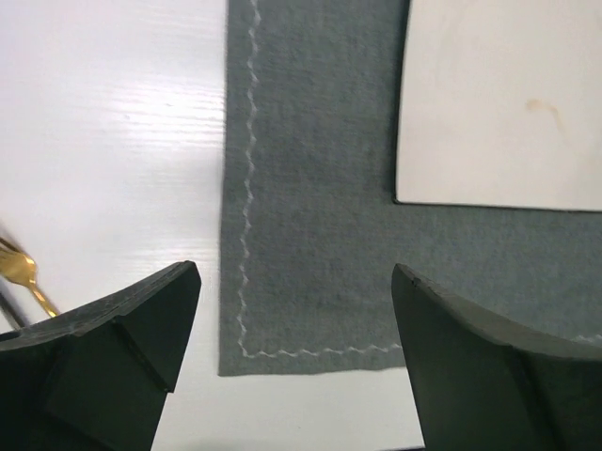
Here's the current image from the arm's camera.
**Exercise: find the lateral displacement from the fingertips to the shiny metal utensil at pixel (17, 267). In meters, please. Answer in a sentence.**
The sideways correction needed to align the end effector with the shiny metal utensil at pixel (17, 267) is 0.212 m to the left.

**How far in front of the tool tip does the shiny metal utensil at pixel (17, 267) sit along the approach axis, ignoring sideways offset? In meters, please. Answer in a sentence.**
For the fingertips to be even with the shiny metal utensil at pixel (17, 267), the arm must advance 0.065 m.

**Would the placemat at pixel (316, 234) remain out ahead of the end effector after it moves 0.2 m forward?**
no

**Follow the gripper's pointing line: does it get within 0.05 m of the placemat at pixel (316, 234)?**
no

